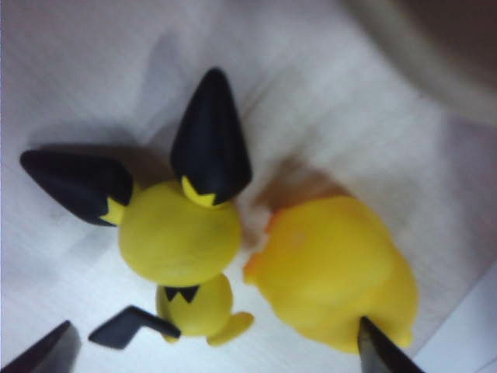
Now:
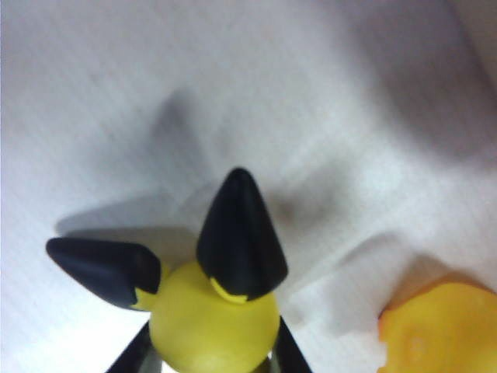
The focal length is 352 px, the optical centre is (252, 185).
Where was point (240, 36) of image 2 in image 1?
out of view
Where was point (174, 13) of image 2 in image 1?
out of view
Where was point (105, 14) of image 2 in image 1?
out of view
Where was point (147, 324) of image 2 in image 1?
on the gripper
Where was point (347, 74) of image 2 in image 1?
out of view
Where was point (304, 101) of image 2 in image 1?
out of view
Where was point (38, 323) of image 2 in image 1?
out of view
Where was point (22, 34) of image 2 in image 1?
out of view
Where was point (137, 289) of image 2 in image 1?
moved
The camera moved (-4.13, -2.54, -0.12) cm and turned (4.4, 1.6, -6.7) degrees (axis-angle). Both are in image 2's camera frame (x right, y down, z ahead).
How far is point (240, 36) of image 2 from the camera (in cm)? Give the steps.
Same point in image 1: out of view, so can't triangulate
Estimated depth ≈ 8.2 cm
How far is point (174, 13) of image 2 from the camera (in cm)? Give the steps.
Same point in image 1: out of view, so can't triangulate
Estimated depth ≈ 7.9 cm
